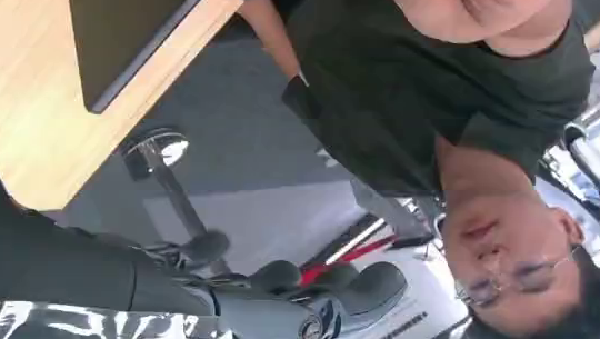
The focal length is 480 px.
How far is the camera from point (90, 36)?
21.3 centimetres

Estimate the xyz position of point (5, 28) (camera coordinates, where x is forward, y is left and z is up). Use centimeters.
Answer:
(41.6, 26.3, 12.6)

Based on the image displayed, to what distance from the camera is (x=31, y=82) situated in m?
0.488

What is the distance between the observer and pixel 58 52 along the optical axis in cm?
47.6

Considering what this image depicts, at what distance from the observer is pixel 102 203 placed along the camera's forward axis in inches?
60.46

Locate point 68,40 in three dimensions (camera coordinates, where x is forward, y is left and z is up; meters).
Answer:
(0.471, 0.232, 0.129)

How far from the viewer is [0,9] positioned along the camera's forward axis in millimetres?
399

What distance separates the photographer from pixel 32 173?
617mm

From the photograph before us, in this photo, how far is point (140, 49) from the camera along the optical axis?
18.6 centimetres

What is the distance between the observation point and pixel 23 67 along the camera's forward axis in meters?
0.465

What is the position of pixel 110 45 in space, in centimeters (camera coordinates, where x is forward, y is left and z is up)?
(20.0, 8.0, 5.3)

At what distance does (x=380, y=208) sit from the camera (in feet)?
11.872
